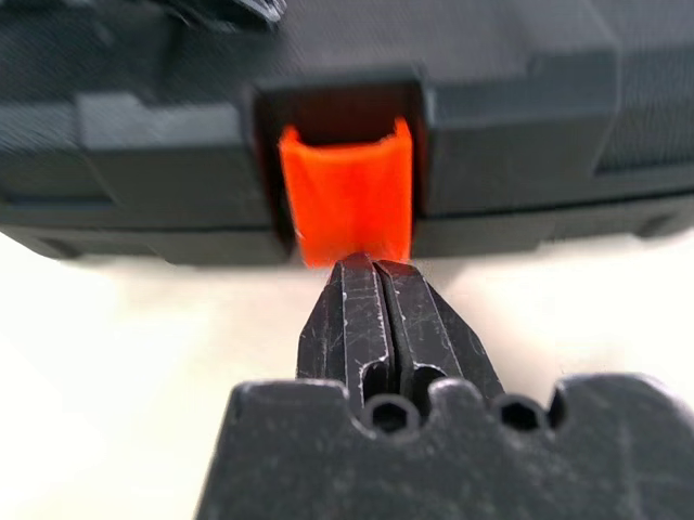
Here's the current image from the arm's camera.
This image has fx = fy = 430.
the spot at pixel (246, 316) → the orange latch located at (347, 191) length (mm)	60
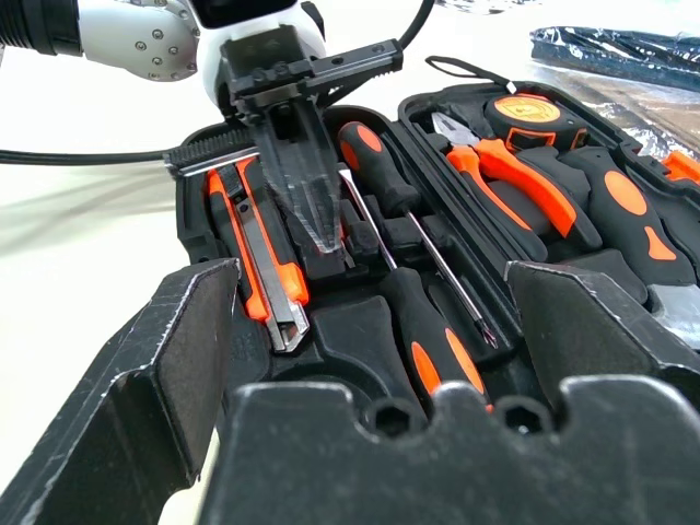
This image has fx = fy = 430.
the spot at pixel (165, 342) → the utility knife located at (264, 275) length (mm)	145
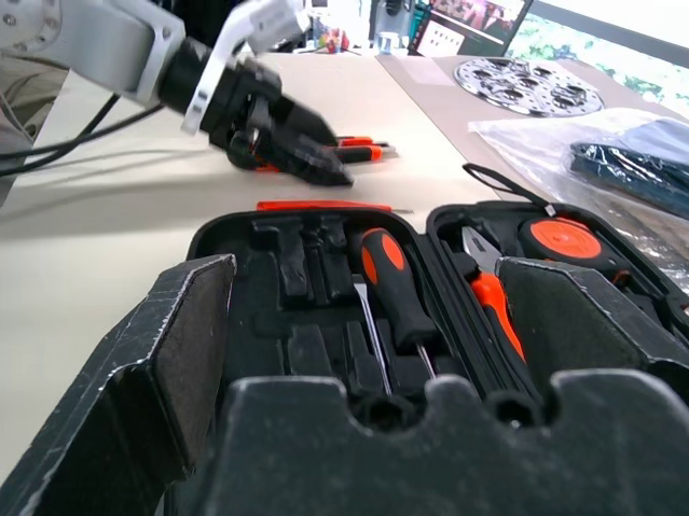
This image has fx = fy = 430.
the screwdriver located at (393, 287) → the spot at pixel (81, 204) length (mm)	234
